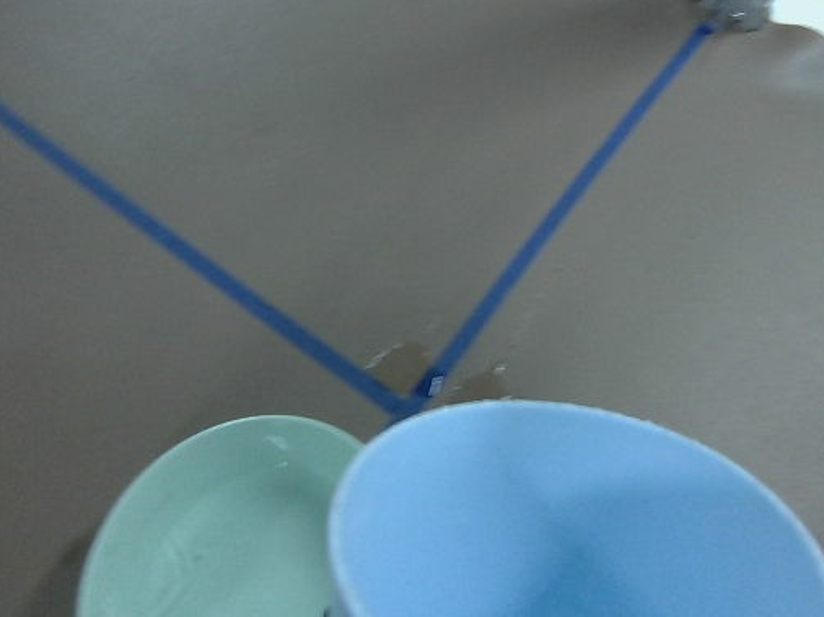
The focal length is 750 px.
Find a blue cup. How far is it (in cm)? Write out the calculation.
Position in the image: (508, 507)
Edges: (331, 508), (787, 508)
Apparent size = 787 - 331 = 456 px
Actual size ≈ 10.2 cm
Depth = focal length · actual size / apparent size = 750 · 10.2 / 456 = 16.8 cm
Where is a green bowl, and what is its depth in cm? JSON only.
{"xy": [215, 534], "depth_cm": 32.4}
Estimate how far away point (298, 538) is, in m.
0.329
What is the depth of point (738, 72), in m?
0.534
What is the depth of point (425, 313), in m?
0.402
